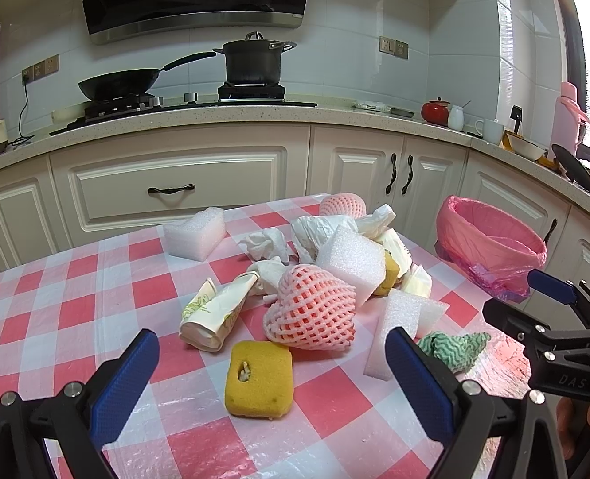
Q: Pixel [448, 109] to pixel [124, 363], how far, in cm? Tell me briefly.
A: It comes to 137.7 cm.
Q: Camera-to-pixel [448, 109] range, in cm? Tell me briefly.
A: Somewhere near 101.1 cm.
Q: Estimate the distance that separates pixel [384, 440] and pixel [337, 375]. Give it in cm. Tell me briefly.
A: Estimated: 8.1 cm.
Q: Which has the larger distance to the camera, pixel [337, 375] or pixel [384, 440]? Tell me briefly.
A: My answer is pixel [337, 375].
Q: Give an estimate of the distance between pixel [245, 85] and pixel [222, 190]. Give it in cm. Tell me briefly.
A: Straight line: 38.1 cm.
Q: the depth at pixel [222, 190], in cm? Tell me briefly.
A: Pixel [222, 190] sits about 70.5 cm away.
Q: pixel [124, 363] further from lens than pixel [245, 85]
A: No.
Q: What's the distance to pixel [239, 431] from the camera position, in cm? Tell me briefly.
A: Around 17.7 cm.
